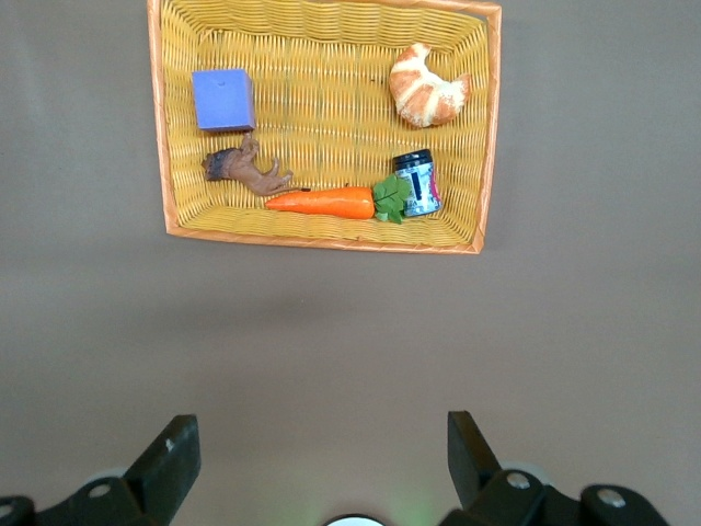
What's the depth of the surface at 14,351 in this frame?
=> 60.3 centimeters
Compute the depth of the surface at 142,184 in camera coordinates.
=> 56.2 centimeters
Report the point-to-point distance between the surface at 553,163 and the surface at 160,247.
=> 54.5 centimeters
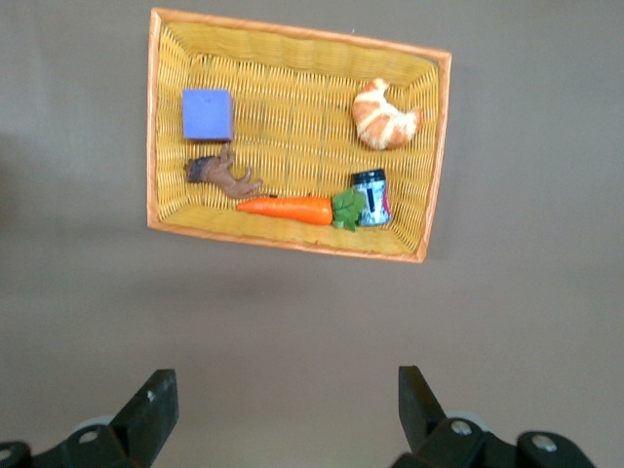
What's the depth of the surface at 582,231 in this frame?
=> 59.4 centimeters
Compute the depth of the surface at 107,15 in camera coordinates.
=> 53.2 centimeters
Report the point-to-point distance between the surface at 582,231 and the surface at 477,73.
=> 30.1 centimeters
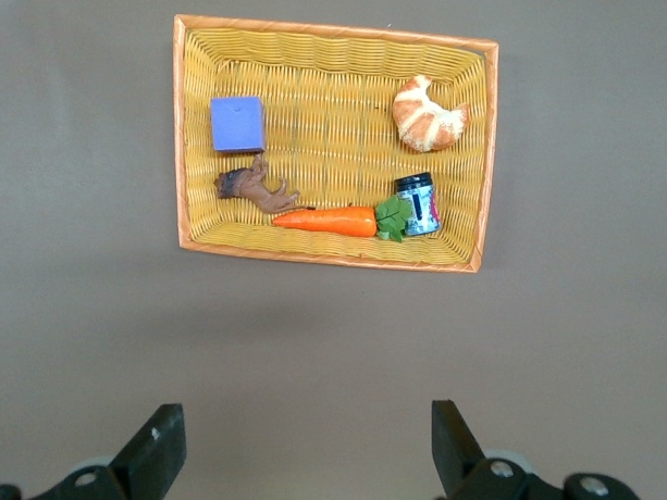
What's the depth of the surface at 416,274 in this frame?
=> 60.6 centimeters
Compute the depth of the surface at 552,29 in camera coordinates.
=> 55.9 centimeters
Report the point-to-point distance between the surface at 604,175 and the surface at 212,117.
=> 53.6 centimeters
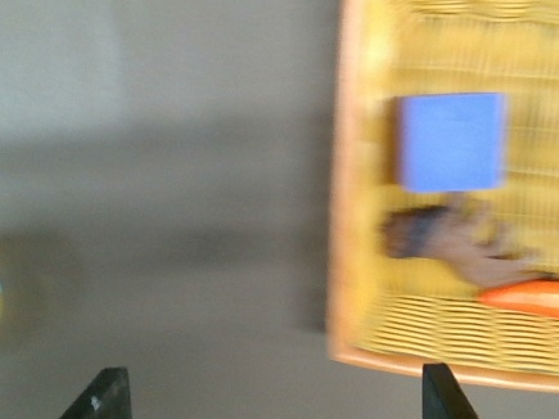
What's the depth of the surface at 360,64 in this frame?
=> 30.7 centimeters
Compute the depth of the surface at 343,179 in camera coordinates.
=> 32.1 centimeters
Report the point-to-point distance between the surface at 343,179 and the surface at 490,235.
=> 14.0 centimeters
